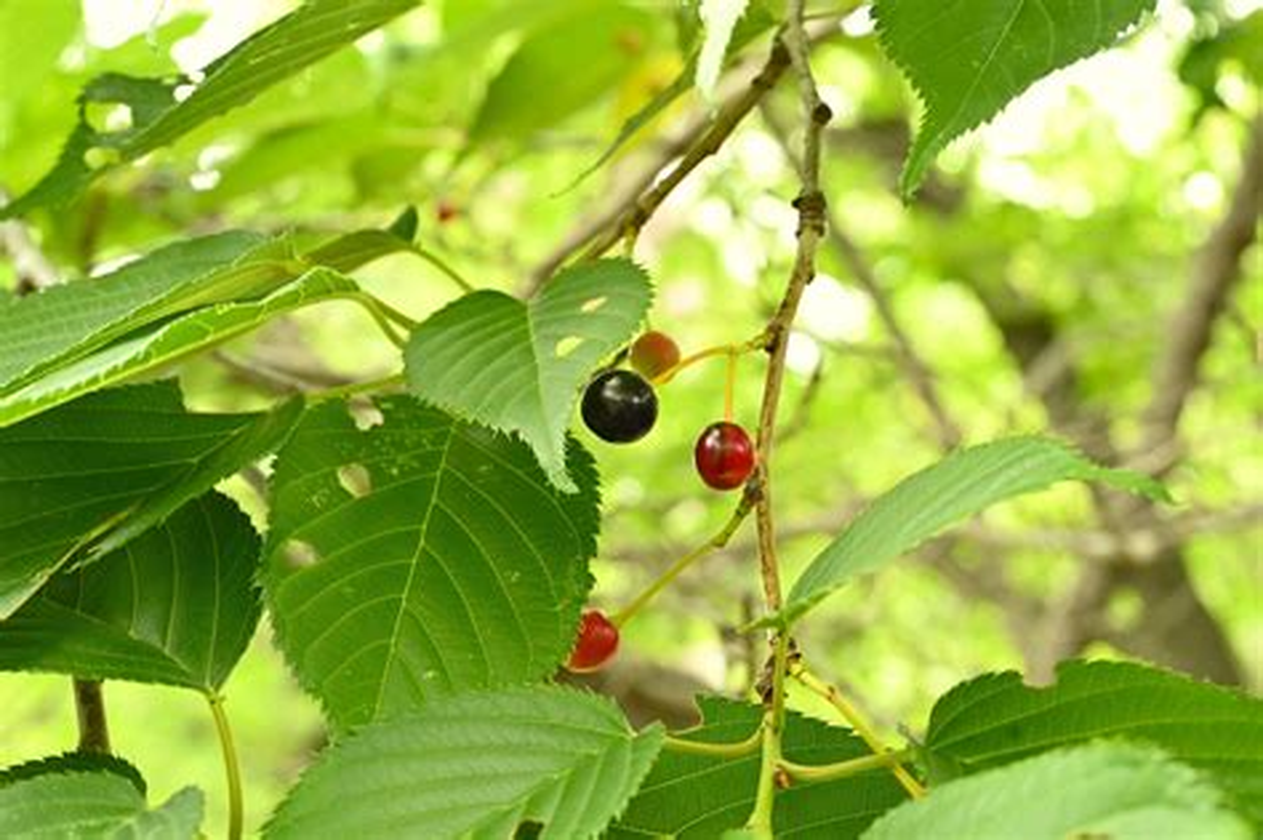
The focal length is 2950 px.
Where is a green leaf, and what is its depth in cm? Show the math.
Location: (947, 508)
Edge pixels: (766, 620), (1144, 476)
Apparent size = √((1144 - 766)² + (620 - 476)²) = 404 px
Real size ≈ 4.8 cm
Depth = focal length · real size / apparent size = 2950 · 4.8 / 404 = 35.0 cm
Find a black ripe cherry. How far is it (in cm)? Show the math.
Location: (619, 406)
Edge pixels: (584, 398), (656, 414)
Apparent size = √((656 - 584)² + (414 - 398)²) = 74 px
Real size ≈ 1.1 cm
Depth = focal length · real size / apparent size = 2950 · 1.1 / 74 = 43.9 cm
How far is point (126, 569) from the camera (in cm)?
42.8
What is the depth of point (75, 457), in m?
0.417
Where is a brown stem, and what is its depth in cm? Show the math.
Location: (672, 177)
Edge pixels: (528, 294), (787, 62)
Apparent size = √((787 - 528)² + (294 - 62)²) = 348 px
Real size ≈ 5.4 cm
Depth = focal length · real size / apparent size = 2950 · 5.4 / 348 = 45.8 cm
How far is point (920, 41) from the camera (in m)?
0.421
